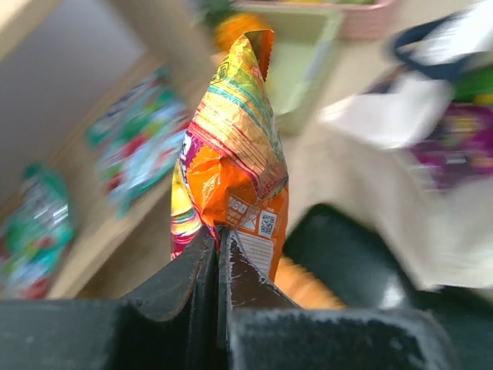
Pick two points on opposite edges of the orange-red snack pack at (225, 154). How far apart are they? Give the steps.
Actual size ≈ 4.3 cm
Edge pixels: (181, 154), (282, 154)
Size in pixels = 282 - 181 = 101 px
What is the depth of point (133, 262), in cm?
63.2
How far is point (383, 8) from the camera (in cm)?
56.3
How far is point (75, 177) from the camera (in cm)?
44.9
